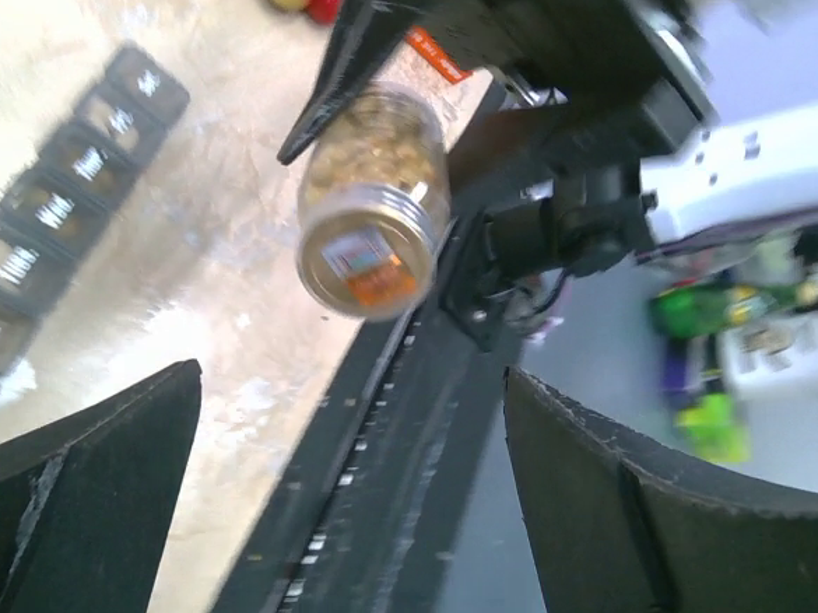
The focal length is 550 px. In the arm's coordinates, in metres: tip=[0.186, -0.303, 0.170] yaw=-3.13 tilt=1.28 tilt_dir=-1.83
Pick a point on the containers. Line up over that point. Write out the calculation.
Containers: pixel (49, 213)
Where the gripper would land: (136, 420)
Offset right in the picture ≈ -0.058 m
Offset up in the picture ≈ 0.080 m
Picture right, in the arm's axes = (cos(yaw), sin(yaw)) = (cos(-3.13), sin(-3.13)) = (-1.000, -0.012)
Picture up, in the arm's axes = (-sin(yaw), cos(yaw)) = (0.012, -1.000)
Move = offset right × picture right + offset up × picture up = -0.058 × (-1.000, -0.012) + 0.080 × (0.012, -1.000) = (0.059, -0.079) m
New position = tip + move = (0.186, -0.303) + (0.059, -0.079) = (0.245, -0.382) m
Length of the move = √(0.059² + (-0.079)²) = 0.099 m
Lined up already (within 0.02 m)? 0.099 ≥ 0.02, so no
